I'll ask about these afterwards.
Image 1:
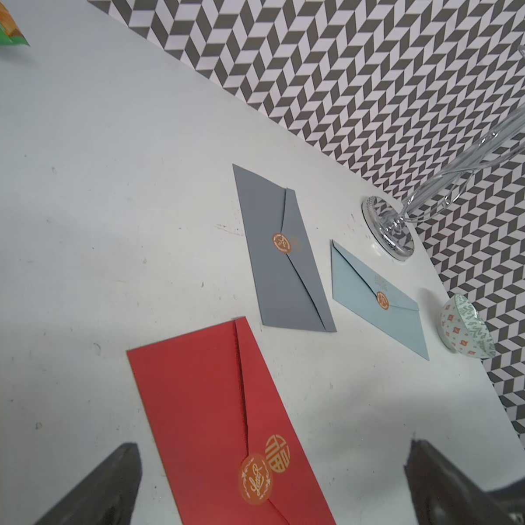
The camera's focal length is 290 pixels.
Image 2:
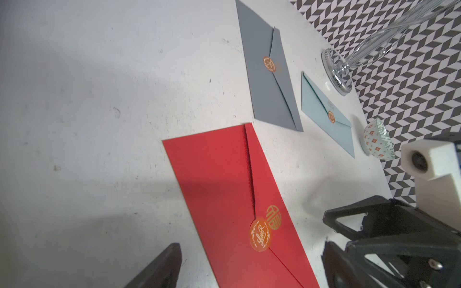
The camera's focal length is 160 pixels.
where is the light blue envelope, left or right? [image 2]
Right.
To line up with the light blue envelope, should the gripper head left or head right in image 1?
Right.
